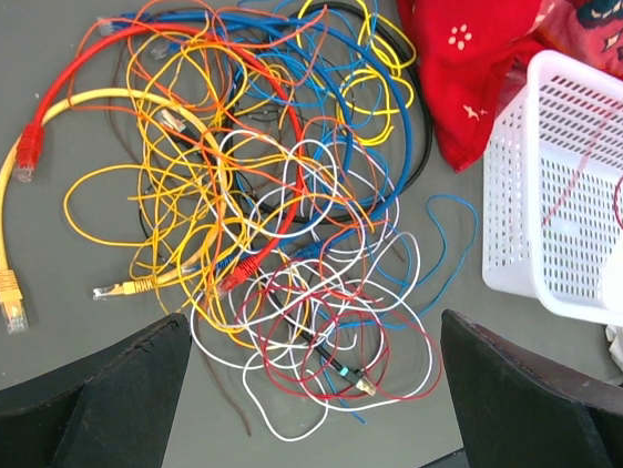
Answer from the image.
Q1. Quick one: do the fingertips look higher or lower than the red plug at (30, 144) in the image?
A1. lower

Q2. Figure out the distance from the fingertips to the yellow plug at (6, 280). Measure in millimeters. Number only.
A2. 252

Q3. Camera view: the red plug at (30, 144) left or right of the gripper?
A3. left

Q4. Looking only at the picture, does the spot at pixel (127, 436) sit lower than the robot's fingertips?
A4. yes

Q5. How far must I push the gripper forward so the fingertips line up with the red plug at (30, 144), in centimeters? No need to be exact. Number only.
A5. 18

